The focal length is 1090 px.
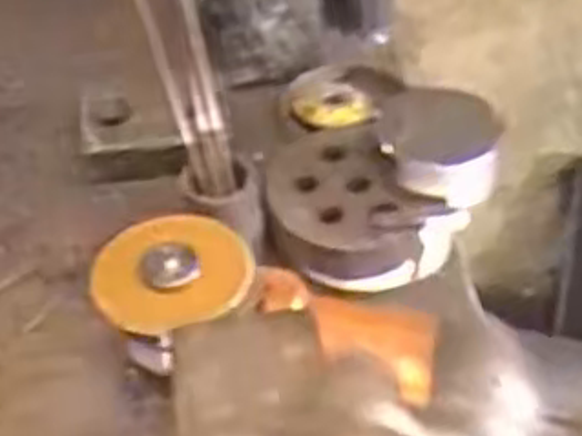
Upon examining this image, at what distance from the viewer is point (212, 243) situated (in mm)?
558

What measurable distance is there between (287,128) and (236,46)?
9.1cm

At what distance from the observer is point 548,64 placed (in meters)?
1.200

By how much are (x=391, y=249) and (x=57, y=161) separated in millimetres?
239

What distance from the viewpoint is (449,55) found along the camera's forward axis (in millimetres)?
1152

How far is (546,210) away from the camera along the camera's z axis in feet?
4.302

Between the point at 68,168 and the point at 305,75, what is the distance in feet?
0.563

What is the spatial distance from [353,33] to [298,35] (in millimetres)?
66

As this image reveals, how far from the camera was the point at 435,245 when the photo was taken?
0.621 meters

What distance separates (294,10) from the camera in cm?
74.0

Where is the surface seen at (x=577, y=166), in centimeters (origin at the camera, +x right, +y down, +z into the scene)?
(33.3, -6.0, 128.0)

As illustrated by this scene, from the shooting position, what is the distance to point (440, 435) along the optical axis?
9.17 inches

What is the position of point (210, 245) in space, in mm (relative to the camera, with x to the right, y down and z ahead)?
(-41, 14, 558)

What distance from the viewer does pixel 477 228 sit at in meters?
1.348

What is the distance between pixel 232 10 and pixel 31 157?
0.168 m

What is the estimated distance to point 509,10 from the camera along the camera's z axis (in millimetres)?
1162

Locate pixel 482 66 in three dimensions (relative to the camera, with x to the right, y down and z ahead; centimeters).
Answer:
(20.6, -16.4, 117.5)
